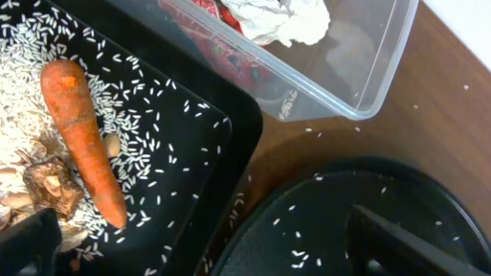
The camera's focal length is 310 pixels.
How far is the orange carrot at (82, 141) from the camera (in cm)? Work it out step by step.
Actual size ≈ 12.1 cm
Endpoints: (56, 62), (109, 223)
Size in pixels = sqrt((109 - 56)^2 + (223 - 62)^2) = 169 px
Distance = focal length * actual size / size in pixels = 310 * 12.1 / 169 = 22.2 cm
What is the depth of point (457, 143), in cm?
37.2
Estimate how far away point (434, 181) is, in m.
0.32
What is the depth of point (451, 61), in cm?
39.6
